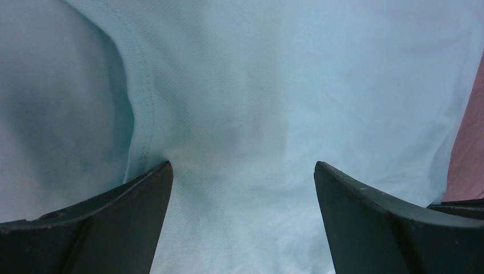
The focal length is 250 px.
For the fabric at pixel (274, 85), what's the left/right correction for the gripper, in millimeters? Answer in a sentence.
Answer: The off-center distance of the fabric at pixel (274, 85) from the gripper centerline is 23mm right.
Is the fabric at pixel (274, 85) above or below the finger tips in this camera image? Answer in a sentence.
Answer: In the camera image, the fabric at pixel (274, 85) is above the finger tips.
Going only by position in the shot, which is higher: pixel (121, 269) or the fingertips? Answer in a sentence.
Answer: The fingertips are higher in the shot.
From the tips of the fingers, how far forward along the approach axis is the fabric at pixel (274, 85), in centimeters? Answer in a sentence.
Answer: Along the gripper's pointing direction, the fabric at pixel (274, 85) lies ahead of the fingertips by 6.1cm.
